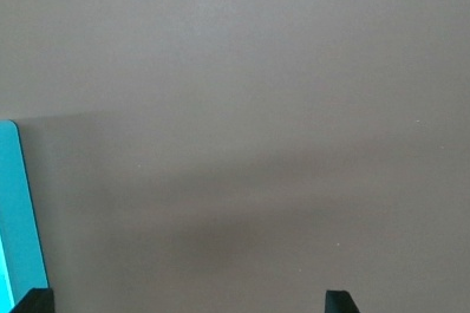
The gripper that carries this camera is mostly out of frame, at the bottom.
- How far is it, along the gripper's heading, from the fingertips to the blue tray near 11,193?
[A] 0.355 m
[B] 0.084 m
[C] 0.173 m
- A
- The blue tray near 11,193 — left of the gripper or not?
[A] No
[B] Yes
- B
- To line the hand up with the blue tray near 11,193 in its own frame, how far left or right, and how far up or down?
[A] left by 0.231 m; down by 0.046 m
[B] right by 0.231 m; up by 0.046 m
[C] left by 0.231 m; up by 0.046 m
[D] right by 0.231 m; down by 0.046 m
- A
